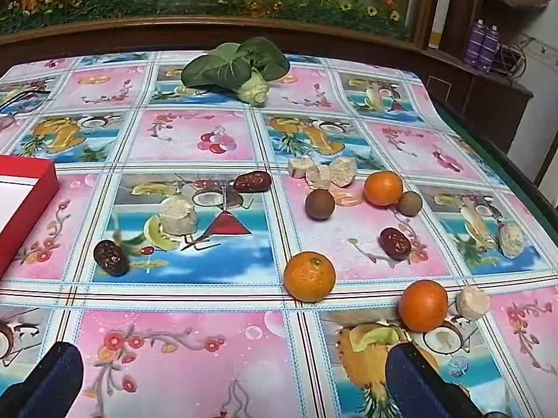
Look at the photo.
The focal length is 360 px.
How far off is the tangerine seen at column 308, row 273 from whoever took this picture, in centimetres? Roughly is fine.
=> about 21 cm
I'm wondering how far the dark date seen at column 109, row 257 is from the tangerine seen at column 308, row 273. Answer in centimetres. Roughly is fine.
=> about 13 cm
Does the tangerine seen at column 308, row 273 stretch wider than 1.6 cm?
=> yep
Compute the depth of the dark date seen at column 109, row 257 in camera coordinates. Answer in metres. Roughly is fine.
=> about 0.22 m
